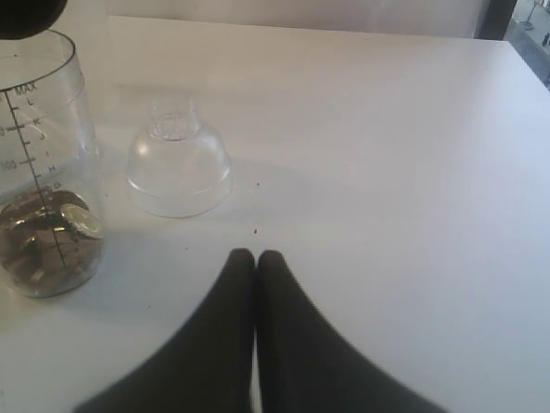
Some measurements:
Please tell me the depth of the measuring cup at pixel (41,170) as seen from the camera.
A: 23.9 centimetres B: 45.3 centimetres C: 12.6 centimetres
A

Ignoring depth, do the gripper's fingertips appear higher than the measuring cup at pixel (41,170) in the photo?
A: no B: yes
A

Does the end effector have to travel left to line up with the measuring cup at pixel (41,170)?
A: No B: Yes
B

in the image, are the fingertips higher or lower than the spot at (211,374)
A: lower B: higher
B

